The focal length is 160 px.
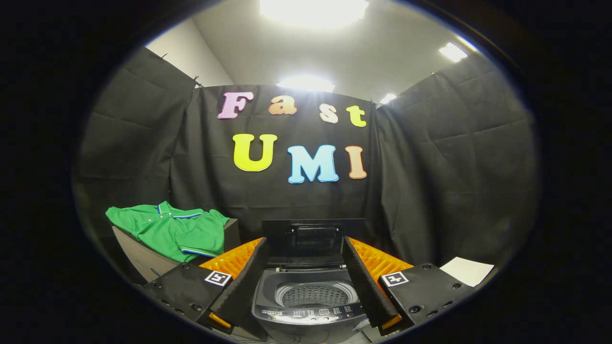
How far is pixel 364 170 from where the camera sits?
1205 millimetres

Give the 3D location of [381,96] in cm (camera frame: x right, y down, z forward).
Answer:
(150.9, -200.7, 266.0)

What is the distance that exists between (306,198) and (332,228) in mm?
593

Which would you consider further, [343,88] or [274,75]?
[343,88]

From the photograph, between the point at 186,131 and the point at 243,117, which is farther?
the point at 243,117

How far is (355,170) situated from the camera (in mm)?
1185

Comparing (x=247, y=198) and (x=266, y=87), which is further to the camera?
(x=266, y=87)

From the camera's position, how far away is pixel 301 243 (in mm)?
490

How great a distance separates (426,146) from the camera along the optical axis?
84.0 cm

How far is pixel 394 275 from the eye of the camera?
2.49 inches

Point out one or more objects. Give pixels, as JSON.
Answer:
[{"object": "small grey washing machine", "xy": [306, 306]}, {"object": "green polo shirt", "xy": [172, 229]}, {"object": "box", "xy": [143, 260]}]

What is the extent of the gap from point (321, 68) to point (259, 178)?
2.433m

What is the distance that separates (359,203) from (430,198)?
54.4 cm

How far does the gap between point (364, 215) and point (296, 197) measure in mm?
568

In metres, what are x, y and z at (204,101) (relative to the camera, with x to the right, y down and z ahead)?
(-0.886, -0.748, 0.931)

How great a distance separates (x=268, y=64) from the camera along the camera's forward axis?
1.885 meters

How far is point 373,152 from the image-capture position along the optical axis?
1244 mm

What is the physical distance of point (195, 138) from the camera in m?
0.893
